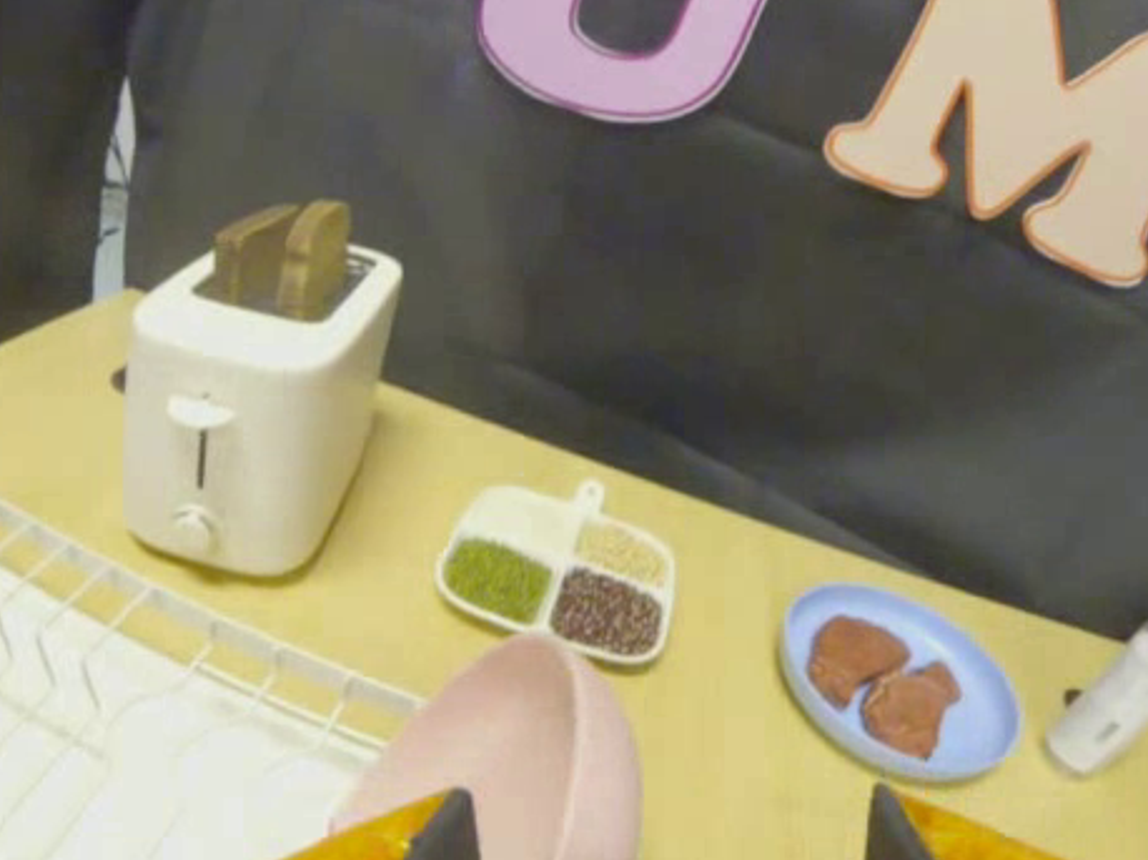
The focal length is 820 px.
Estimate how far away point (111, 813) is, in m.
0.268
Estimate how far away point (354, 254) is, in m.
0.548
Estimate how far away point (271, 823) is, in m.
0.303
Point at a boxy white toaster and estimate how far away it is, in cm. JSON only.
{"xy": [254, 377], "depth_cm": 39.0}
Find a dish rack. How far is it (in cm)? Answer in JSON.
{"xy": [21, 665], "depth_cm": 30.5}
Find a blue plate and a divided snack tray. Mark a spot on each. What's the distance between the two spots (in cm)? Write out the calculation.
Blue plate: pixel (978, 728), depth: about 56.4 cm
Divided snack tray: pixel (555, 572), depth: about 55.9 cm
Difference in the image plane: about 33.7 cm
Depth difference = 56.4 - 55.9 = 0.5 cm
Distance = sqrt(difference in the image plane^2 + depth difference^2) = sqrt(33.7^2 + 0.5^2) = 33.7 cm
